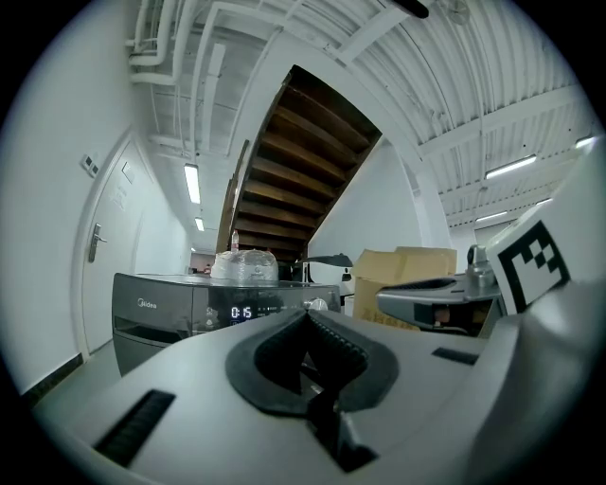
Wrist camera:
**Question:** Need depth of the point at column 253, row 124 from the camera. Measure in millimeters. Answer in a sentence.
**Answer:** The range from the camera to the point at column 253, row 124 is 1210 mm.

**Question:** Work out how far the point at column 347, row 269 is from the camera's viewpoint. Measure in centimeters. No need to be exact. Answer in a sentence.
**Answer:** The camera is separated from the point at column 347, row 269 by 141 cm.

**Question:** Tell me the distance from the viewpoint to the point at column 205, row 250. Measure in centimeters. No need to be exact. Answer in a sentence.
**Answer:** Measured from the camera, the point at column 205, row 250 is 379 cm away.

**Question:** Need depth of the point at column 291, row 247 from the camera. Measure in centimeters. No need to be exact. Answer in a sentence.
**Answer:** The point at column 291, row 247 sits 243 cm from the camera.

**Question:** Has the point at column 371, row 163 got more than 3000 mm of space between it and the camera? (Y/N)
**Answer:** N

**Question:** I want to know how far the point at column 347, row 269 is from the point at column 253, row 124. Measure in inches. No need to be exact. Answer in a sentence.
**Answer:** As the crow flies, the point at column 347, row 269 to the point at column 253, row 124 is 72 in.

